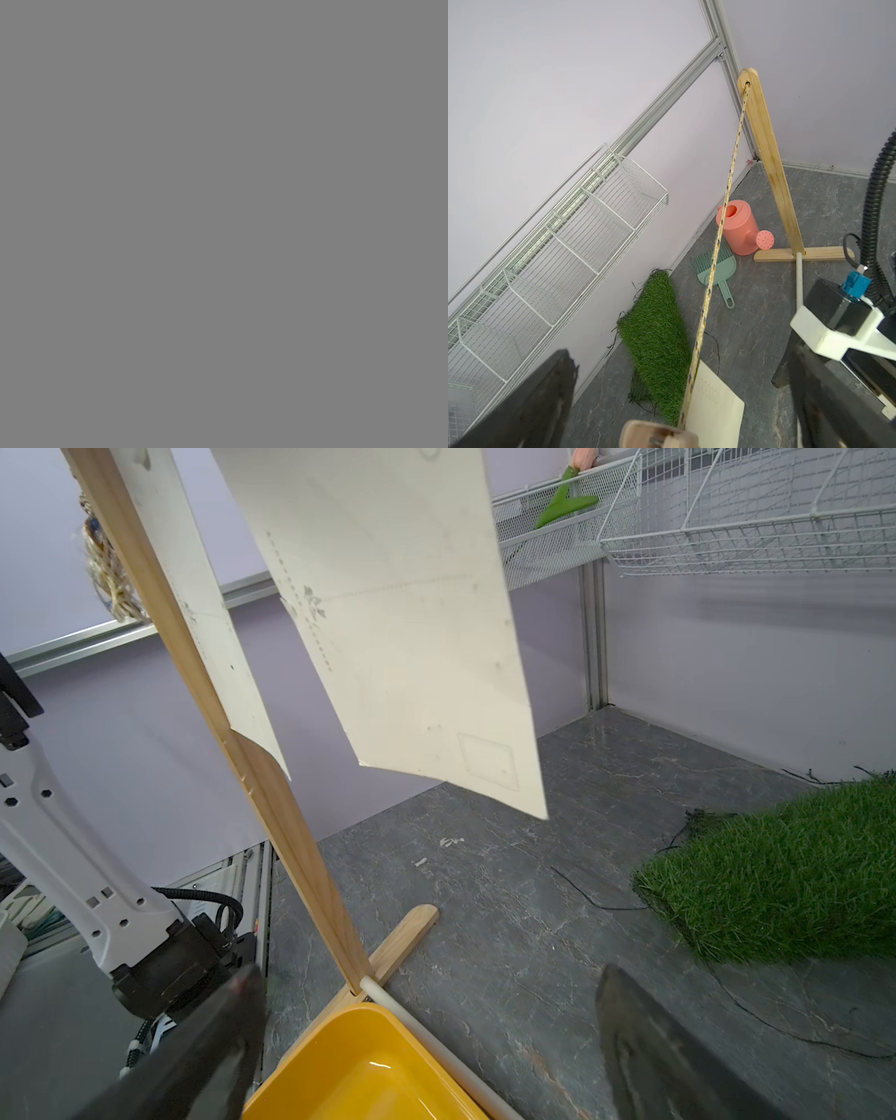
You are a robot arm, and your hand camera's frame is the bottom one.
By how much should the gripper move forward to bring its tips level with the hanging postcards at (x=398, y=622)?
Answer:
Around 6 cm forward.
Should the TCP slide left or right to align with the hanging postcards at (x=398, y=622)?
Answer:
Hmm, left.
